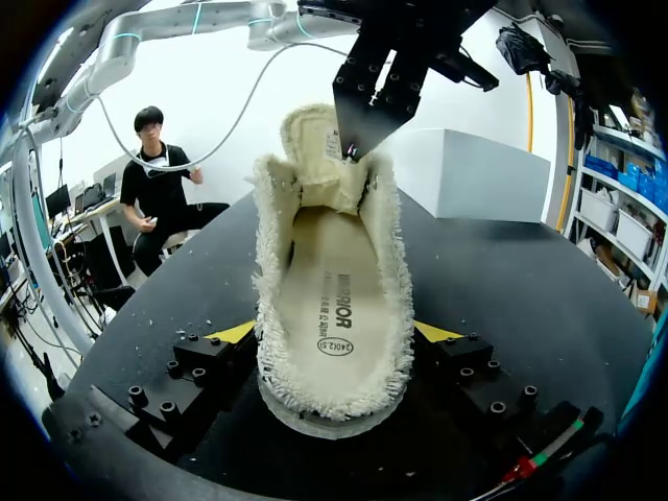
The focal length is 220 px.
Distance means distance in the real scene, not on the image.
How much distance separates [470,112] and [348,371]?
1.88 metres

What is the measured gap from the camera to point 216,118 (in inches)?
49.20

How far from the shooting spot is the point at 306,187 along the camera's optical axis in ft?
0.60

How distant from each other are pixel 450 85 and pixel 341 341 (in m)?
1.83

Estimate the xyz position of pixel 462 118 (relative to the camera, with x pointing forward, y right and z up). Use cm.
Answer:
(125.0, 96.3, 98.1)

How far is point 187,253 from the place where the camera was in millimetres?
231

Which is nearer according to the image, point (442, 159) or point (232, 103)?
point (442, 159)

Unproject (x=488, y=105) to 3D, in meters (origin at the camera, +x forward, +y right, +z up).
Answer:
(1.156, 1.222, 1.133)

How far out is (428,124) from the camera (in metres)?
1.32

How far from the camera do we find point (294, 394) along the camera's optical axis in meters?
0.07

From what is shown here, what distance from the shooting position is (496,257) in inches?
8.31

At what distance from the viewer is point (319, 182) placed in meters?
0.18

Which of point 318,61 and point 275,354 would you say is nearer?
point 275,354

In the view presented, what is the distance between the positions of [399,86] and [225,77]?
173.8 cm

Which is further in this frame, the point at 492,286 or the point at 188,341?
the point at 492,286

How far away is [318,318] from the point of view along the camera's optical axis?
0.12 metres

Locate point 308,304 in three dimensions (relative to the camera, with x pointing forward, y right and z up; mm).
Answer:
(122, -15, -32)

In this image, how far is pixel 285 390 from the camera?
0.07 meters

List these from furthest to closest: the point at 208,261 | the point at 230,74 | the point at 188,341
the point at 230,74, the point at 208,261, the point at 188,341

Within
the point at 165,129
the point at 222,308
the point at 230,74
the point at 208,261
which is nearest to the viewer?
the point at 222,308

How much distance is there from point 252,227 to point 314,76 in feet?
4.80

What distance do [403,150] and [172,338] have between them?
504 millimetres

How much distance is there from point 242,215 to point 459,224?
35.1 cm
